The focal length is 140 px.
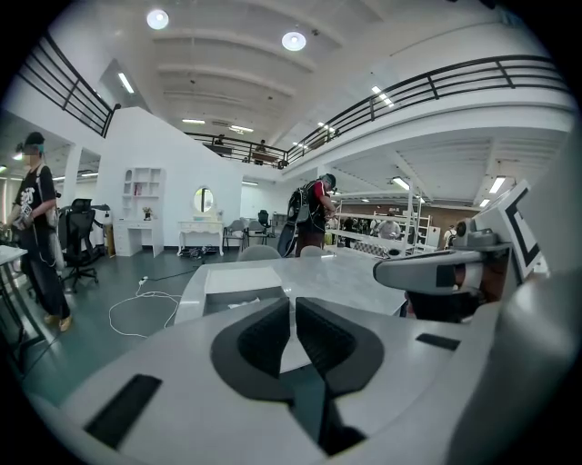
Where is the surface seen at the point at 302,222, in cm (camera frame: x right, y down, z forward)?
(12.6, -11.1, 153.4)

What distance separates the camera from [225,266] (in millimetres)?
695

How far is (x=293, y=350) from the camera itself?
25.9 centimetres

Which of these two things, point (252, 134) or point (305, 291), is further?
point (252, 134)

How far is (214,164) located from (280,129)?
4504 millimetres

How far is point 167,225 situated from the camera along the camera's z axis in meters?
2.526

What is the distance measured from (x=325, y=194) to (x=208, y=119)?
7.828 metres

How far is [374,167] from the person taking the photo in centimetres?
336.8

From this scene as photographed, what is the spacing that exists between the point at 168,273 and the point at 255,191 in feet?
16.513

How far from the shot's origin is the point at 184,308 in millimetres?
330

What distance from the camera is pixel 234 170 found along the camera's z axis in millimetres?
3144

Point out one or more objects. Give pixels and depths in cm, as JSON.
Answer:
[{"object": "box", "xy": [239, 300], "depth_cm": 39.1}]

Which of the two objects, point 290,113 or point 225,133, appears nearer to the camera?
point 290,113

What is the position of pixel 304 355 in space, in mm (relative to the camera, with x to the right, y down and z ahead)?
(29, 278, 245)

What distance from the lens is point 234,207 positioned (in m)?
3.264

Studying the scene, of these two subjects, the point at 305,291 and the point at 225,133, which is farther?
the point at 225,133

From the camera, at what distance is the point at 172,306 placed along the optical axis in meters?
1.067

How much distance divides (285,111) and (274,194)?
13.039 ft
